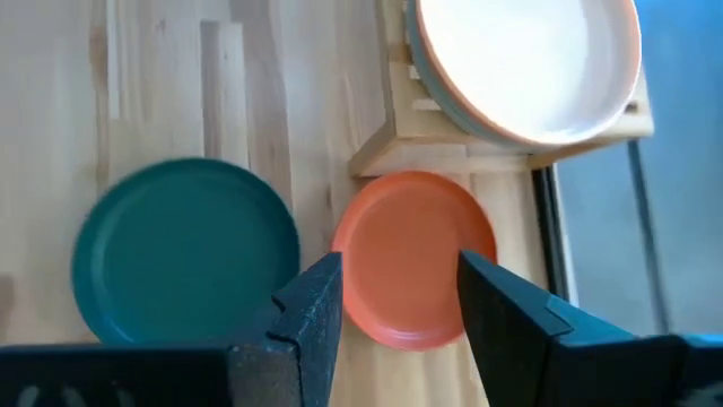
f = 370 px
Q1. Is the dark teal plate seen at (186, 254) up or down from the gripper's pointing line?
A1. down

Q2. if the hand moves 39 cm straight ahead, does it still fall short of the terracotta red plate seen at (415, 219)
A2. no

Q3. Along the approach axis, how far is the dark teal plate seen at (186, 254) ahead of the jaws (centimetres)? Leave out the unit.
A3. 22.3

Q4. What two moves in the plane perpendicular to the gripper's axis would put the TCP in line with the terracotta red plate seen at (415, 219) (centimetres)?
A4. right: 4.4, then down: 11.3

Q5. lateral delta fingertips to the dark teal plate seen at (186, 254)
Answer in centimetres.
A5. left: 19.0

